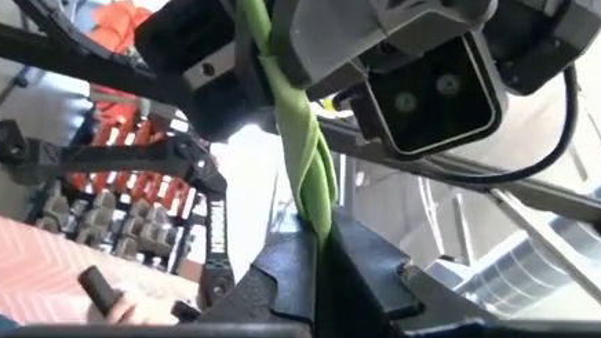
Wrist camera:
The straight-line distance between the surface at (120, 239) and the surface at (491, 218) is 2.36 meters.
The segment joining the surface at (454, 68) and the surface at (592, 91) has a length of 2.38 meters.
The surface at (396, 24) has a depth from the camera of 0.12 meters.
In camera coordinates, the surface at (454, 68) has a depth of 0.18 meters.
